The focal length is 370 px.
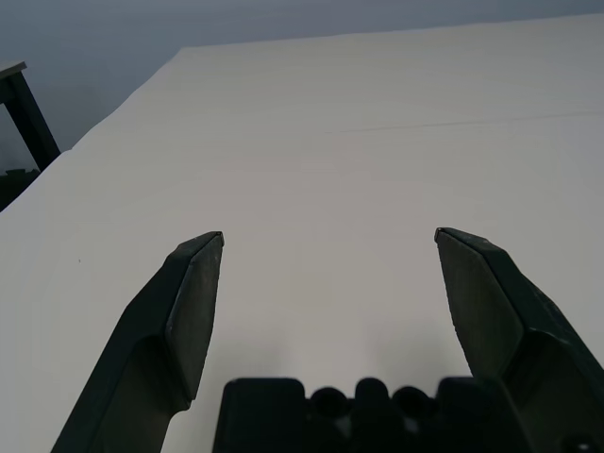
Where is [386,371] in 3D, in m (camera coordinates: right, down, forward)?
(0.037, 0.062, 0.162)

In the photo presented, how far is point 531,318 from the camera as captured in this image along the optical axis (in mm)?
80

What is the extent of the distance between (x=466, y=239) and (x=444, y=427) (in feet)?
0.219

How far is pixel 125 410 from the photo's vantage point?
6.6cm

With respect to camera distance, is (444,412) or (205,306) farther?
(205,306)

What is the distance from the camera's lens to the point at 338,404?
64 millimetres

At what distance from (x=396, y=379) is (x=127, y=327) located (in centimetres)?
12.1

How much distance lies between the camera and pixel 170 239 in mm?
242

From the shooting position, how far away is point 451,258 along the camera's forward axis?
116 mm

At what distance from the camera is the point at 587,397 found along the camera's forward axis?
2.67 inches

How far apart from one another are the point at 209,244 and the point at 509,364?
81 mm

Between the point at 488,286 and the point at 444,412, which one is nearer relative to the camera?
the point at 444,412

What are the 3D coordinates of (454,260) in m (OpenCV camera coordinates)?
(0.047, 0.010, 0.114)

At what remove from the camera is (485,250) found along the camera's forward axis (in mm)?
101

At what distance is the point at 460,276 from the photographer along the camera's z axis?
110mm

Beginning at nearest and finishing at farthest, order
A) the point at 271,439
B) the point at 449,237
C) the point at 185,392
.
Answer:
the point at 271,439 < the point at 185,392 < the point at 449,237

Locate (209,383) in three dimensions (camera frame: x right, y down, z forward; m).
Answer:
(-0.040, 0.067, 0.161)

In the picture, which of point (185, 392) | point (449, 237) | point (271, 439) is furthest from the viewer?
point (449, 237)

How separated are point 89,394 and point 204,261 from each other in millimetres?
44

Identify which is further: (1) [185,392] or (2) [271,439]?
(1) [185,392]

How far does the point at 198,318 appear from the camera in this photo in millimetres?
95
